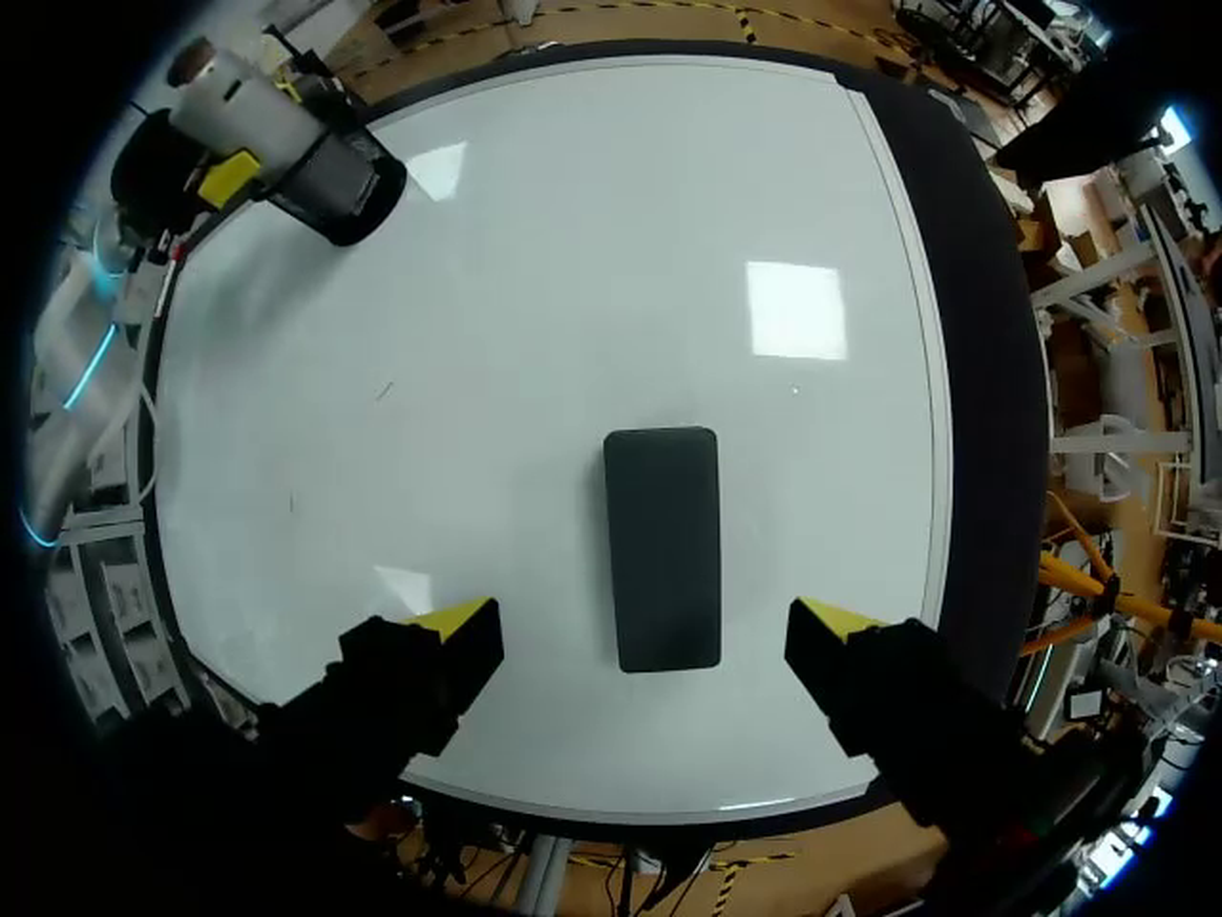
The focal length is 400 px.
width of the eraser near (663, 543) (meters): 0.047
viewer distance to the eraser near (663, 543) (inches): 6.5
